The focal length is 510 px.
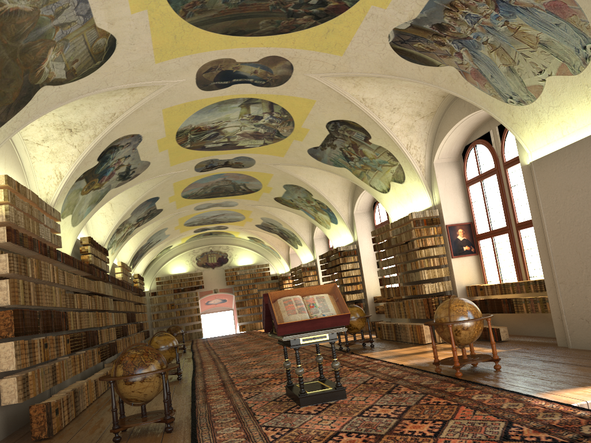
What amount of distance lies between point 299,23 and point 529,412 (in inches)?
331

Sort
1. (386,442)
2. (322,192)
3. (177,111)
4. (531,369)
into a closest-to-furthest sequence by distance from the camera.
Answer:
1. (386,442)
2. (531,369)
3. (177,111)
4. (322,192)

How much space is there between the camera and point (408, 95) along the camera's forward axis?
1381cm

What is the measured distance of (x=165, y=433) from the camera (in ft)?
26.4

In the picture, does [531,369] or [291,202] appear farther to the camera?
[291,202]

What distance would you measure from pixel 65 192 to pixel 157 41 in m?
5.54

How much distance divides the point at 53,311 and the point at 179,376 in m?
4.40

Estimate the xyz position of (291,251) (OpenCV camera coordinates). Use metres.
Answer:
(-0.32, 1.45, 38.16)

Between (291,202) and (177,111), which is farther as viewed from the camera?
(291,202)

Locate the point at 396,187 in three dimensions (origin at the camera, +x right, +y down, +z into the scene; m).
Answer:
(3.40, -1.47, 17.15)

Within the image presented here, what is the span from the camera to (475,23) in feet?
31.6

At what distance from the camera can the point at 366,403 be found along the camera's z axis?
315 inches

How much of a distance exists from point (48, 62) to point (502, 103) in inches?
351

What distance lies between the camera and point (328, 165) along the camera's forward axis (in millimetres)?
19098

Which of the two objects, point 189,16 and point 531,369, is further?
point 189,16

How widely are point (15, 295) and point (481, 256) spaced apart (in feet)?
39.3

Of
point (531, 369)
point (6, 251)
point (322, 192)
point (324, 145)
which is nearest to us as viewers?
point (531, 369)

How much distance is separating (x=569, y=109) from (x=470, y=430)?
22.1 ft

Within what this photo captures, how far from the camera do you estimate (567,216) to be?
33.5ft

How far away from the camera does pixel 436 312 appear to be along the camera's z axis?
9.69 meters

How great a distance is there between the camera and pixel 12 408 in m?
10.1

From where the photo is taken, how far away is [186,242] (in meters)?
38.9

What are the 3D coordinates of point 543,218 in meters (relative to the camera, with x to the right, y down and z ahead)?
(5.26, -0.27, 10.86)
